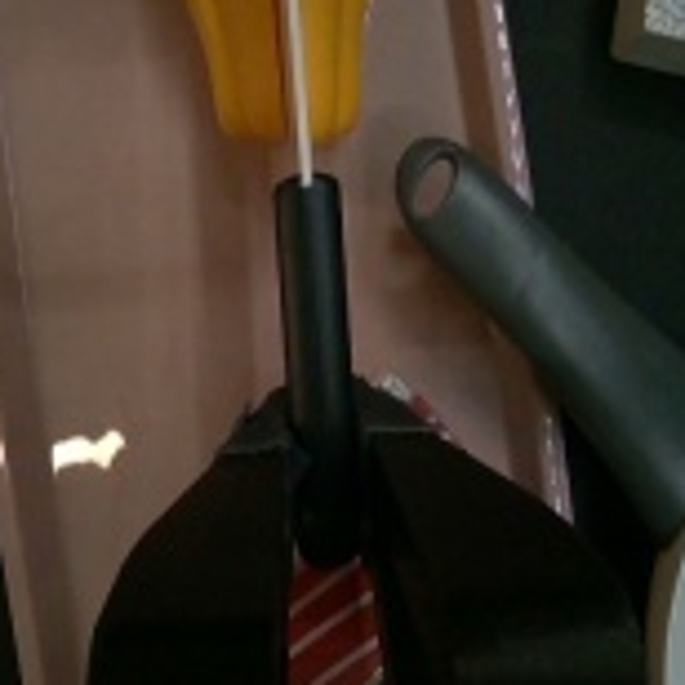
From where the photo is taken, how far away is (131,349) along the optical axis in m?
0.20

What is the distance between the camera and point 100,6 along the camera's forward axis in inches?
7.88

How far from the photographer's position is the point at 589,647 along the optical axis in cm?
7.5

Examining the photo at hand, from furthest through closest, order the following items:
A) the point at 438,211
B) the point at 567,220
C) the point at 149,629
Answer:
the point at 567,220
the point at 438,211
the point at 149,629

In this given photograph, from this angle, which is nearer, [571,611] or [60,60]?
[571,611]

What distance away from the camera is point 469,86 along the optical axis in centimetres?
19.9

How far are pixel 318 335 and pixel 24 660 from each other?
13.2 centimetres

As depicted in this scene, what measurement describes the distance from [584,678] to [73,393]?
16.4cm

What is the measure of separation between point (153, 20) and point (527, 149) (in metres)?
0.11

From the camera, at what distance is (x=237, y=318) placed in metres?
0.20

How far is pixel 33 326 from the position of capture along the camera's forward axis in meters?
0.20

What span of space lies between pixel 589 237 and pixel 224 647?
0.16 m

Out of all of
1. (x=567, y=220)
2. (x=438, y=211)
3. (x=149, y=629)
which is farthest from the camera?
(x=567, y=220)

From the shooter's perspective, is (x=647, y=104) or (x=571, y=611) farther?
(x=647, y=104)

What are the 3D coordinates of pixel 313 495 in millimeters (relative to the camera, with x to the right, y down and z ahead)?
(-5, 19, 116)

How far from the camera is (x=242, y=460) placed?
0.349 ft

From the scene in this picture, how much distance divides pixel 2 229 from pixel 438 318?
0.13 metres

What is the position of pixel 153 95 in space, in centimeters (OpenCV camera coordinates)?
(-5.6, -5.4, 20.1)

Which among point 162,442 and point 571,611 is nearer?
point 571,611

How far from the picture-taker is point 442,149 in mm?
177

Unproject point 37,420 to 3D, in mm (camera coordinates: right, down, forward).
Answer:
(-89, 17, 198)

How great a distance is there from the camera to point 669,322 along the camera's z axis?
20.5cm

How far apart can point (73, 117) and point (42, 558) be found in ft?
0.32
